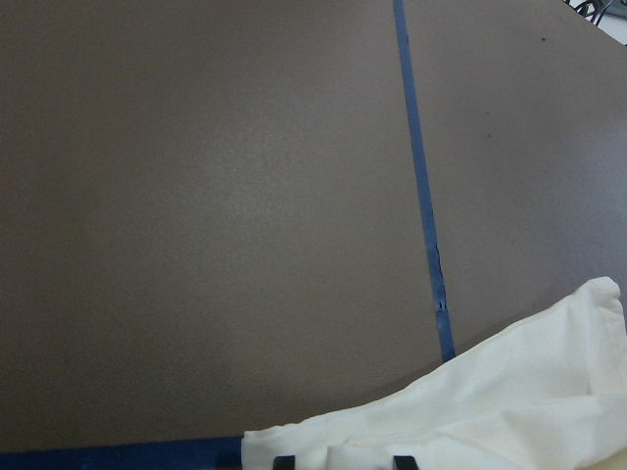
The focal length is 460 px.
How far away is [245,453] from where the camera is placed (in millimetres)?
170

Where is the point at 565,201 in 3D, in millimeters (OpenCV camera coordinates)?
(196, -28, 354)

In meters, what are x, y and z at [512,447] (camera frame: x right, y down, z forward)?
(0.111, 0.118, 0.254)

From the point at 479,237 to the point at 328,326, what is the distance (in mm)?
130

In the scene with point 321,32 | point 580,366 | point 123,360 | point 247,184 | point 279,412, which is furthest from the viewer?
point 580,366

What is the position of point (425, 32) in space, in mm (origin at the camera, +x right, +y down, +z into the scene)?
(79, -145, 321)

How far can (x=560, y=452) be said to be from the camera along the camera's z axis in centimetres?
26.5

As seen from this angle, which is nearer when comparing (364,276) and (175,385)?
(175,385)

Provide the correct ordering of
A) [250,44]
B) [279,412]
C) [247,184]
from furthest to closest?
[250,44]
[247,184]
[279,412]

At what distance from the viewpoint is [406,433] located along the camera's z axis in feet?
0.696

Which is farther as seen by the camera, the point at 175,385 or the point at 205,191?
the point at 205,191

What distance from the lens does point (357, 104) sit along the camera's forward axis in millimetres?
261

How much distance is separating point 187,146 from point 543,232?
25.4cm

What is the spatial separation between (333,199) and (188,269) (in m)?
0.084

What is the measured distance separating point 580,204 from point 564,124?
3.00 inches

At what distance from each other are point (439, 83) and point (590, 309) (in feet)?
0.597

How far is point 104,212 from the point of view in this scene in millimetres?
170

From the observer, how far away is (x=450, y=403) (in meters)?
0.229

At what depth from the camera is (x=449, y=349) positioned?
240mm

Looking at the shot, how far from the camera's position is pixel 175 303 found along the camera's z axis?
0.173 m

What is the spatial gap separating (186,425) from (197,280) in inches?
2.09

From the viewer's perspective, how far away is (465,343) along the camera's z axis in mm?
248

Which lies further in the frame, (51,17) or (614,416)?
(614,416)
